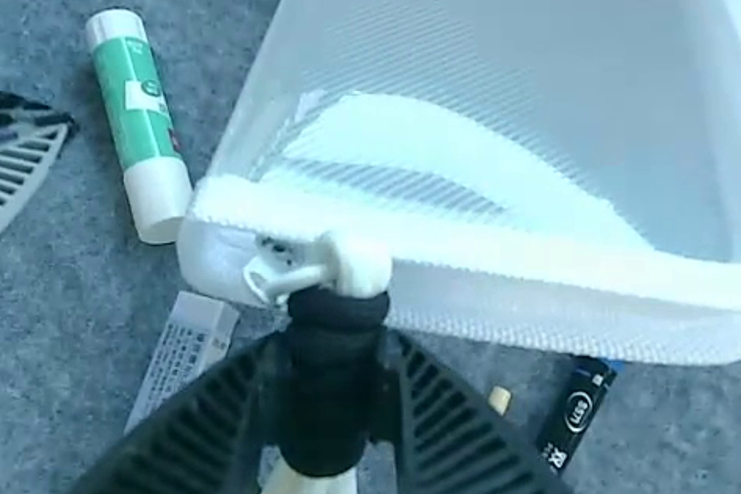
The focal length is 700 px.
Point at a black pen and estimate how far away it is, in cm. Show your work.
Pixel: (578, 413)
Edges: (555, 403), (591, 421)
Apparent span = sqrt((591 - 555)^2 + (421 - 403)^2) = 40 px
Physical span: about 1.1 cm
Depth = focal length * physical span / apparent span = 700 * 1.1 / 40 = 19.3 cm
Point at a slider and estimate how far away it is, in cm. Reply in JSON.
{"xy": [329, 261], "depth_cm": 12.0}
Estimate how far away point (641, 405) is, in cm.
20.9
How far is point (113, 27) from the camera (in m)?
0.241
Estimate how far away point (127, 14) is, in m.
0.246
